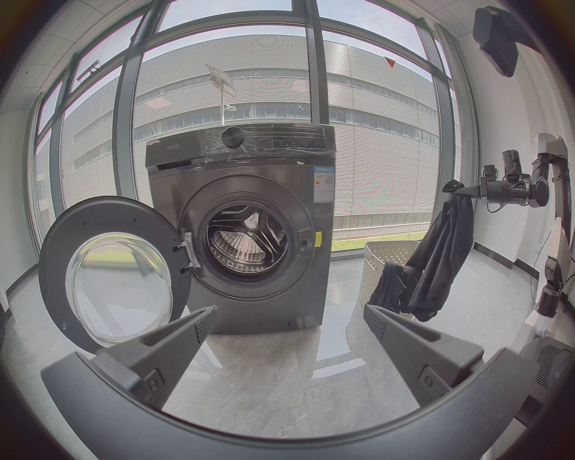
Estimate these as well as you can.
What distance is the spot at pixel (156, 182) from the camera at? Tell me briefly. About 37.9 centimetres from the camera.
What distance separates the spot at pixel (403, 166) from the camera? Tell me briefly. Roughly 113.4 centimetres.
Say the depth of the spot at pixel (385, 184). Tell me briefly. That's 117.2 centimetres.
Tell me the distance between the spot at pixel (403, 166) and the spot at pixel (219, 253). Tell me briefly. Best guess: 156.3 centimetres.
